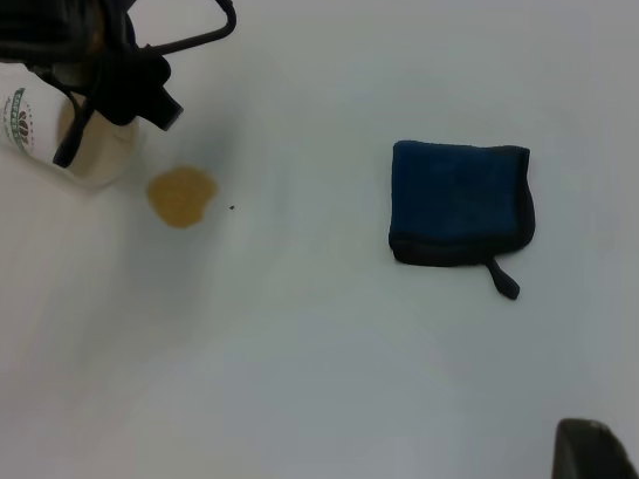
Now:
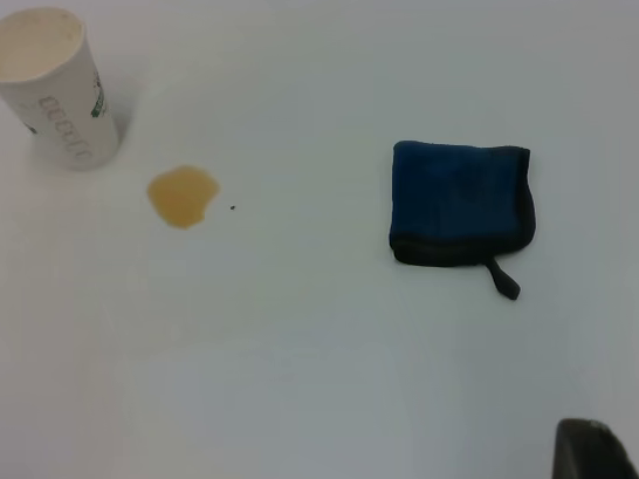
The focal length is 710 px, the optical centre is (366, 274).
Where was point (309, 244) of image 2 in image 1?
[308, 244]
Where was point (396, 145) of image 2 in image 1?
[395, 145]
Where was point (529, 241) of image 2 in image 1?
[529, 241]
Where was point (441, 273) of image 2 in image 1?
[441, 273]
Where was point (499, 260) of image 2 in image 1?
[498, 260]
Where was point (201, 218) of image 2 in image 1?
[201, 218]
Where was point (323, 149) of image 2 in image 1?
[322, 149]
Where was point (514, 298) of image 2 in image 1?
[514, 297]
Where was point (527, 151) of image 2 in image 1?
[526, 151]
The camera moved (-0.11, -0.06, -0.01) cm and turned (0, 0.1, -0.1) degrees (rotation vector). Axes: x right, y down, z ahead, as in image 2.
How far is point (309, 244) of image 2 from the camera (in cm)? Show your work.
Same point in image 1: (308, 244)
Lens distortion: small
With the camera's turn undone = (308, 244) rotated by (0, -0.1, 0.1) degrees = (307, 244)
Shift in x = 307 − 309 = -2 px, too small to triangulate
Depth ≈ 57.9 cm
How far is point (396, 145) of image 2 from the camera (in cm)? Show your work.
Same point in image 1: (395, 145)
Lens distortion: small
With the camera's turn undone = (395, 145) rotated by (0, -0.1, 0.1) degrees = (394, 145)
Shift in x = 394 − 396 = -2 px, too small to triangulate
Depth ≈ 60.4 cm
